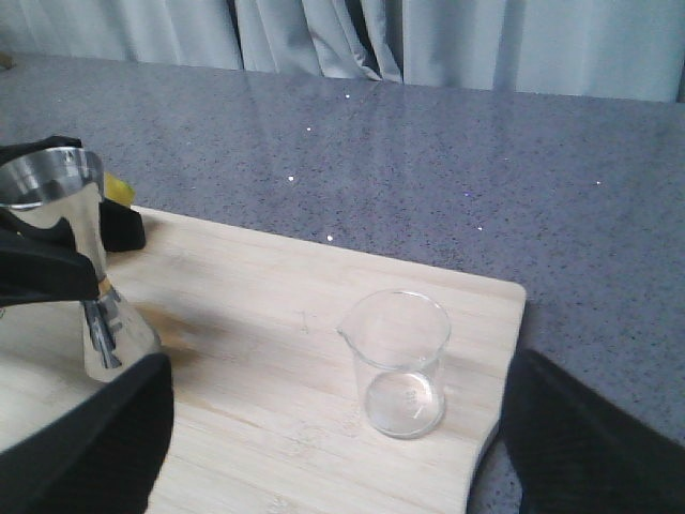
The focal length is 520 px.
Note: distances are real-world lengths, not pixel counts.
What's the length of the vector from the spot at pixel <462, 248> to the spot at pixel <297, 495>?
22.5 centimeters
Please determine whether the spot at pixel <297, 495> is closer to the camera than the spot at pixel <423, 142>.
Yes
Depth reading at the spot at pixel <97, 244>?
24.1 centimeters
Answer this for the image: the spot at pixel <488, 30> closer to the camera than the spot at pixel <462, 248>?
No
